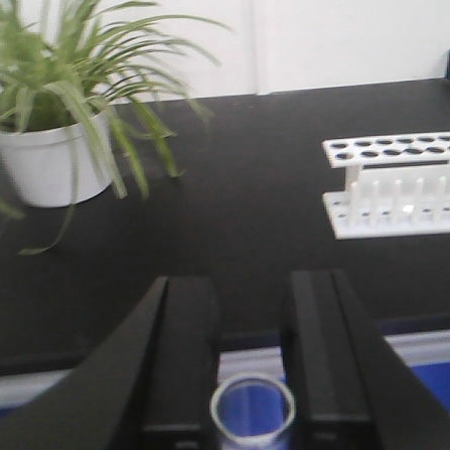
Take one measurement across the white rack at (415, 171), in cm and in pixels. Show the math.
Real size ≈ 13.4 cm
Edge pixels: (413, 134), (419, 234)
Size in pixels = sqrt((419 - 413)^2 + (234 - 134)^2) = 100 px
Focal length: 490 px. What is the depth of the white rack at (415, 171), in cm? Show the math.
Depth = focal length * real size / size in pixels = 490 * 13.4 / 100 = 65.7 cm
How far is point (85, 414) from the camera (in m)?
0.070
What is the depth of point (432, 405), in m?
0.075
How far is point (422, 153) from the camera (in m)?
0.625
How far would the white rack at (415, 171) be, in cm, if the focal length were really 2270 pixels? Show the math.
Depth = focal length * real size / size in pixels = 2270 * 13.4 / 100 = 304.2 cm
